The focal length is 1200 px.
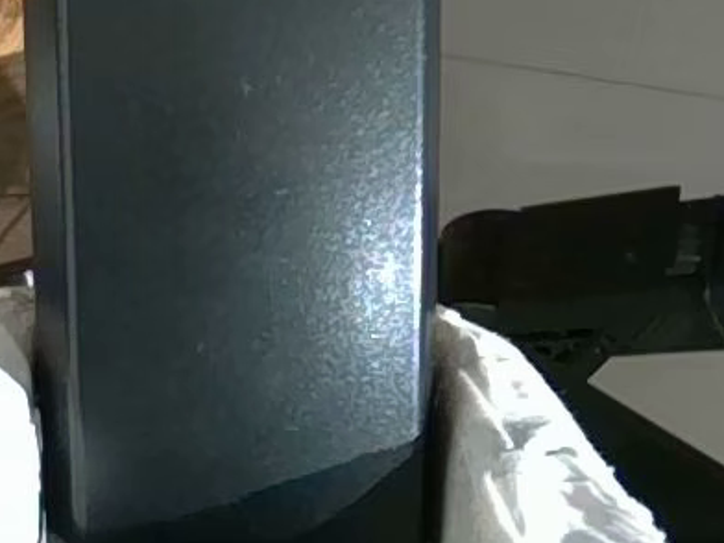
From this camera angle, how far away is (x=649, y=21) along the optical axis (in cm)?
83.3

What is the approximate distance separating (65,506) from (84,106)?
0.038 metres

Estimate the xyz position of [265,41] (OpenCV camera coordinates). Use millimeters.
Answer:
(-9, -21, 111)

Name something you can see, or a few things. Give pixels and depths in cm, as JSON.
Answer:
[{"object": "handset", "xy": [228, 91], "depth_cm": 11.0}]

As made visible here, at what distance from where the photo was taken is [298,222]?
114 millimetres

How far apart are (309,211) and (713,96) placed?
2.396 ft

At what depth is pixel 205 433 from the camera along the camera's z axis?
0.114m

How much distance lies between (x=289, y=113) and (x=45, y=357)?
3.3cm

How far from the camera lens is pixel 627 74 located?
2.737ft

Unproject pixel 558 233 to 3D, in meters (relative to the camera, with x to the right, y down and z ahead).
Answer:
(0.081, -0.015, 0.548)

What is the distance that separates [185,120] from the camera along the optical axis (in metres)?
0.109

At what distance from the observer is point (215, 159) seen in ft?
0.361

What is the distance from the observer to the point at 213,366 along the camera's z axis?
0.370 ft

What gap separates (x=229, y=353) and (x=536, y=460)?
0.096 ft

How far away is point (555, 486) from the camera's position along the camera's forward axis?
0.358 feet
